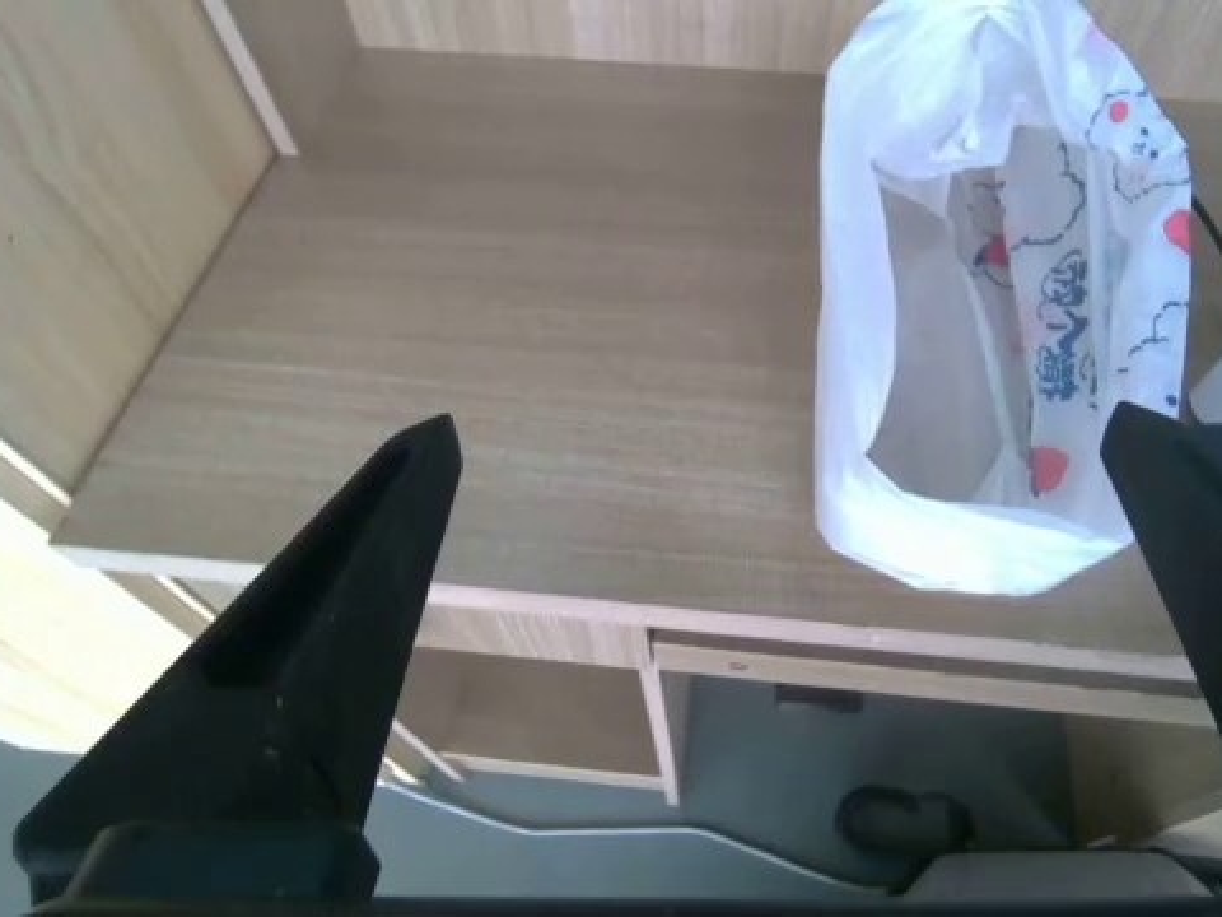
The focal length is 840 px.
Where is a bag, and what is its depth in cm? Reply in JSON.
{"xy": [1001, 156], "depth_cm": 54.5}
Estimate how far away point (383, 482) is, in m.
0.109
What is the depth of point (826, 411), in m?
0.385
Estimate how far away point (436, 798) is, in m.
1.038
